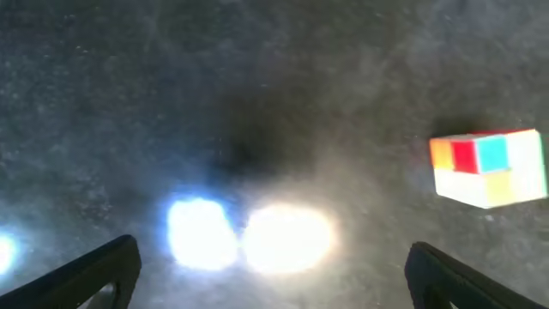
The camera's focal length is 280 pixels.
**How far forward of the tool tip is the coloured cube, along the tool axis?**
about 102 mm

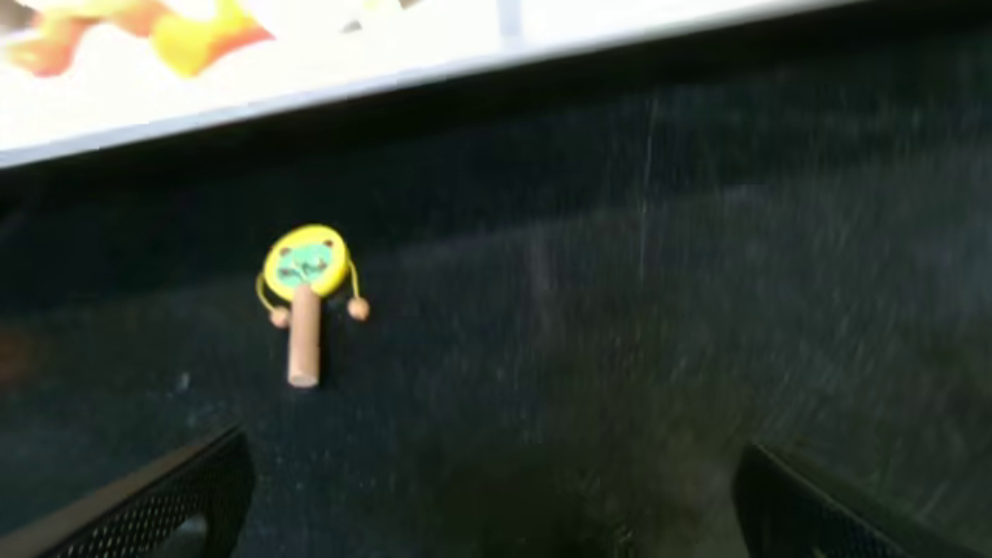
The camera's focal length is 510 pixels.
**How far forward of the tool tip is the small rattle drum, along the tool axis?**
about 170 mm

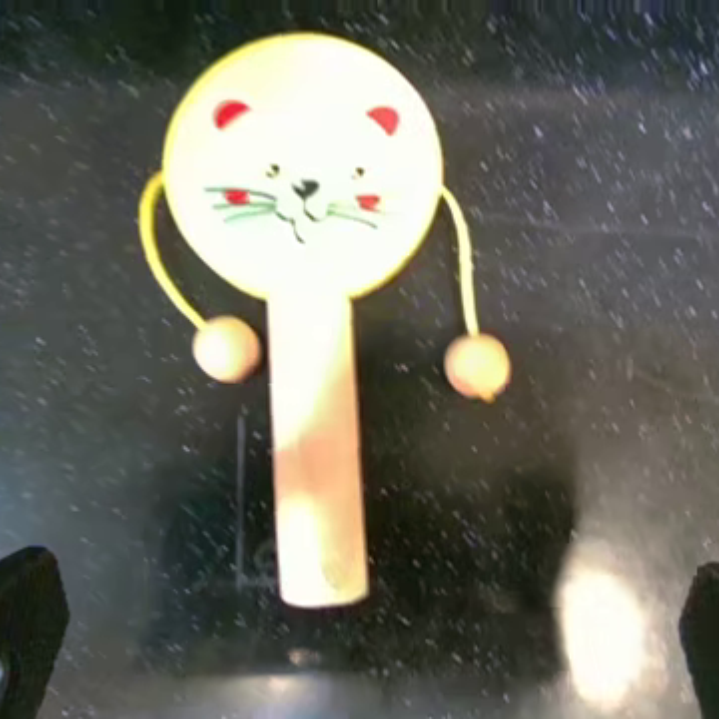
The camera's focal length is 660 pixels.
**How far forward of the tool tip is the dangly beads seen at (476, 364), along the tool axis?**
about 33 mm

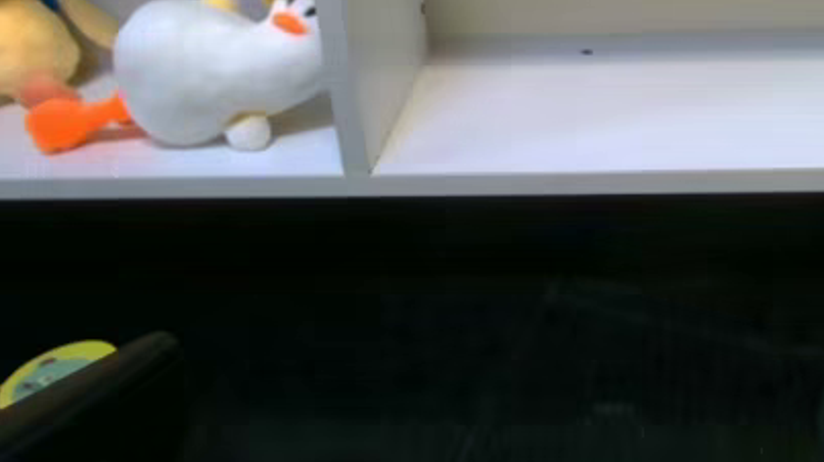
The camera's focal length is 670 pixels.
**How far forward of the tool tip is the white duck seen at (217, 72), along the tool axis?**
about 223 mm

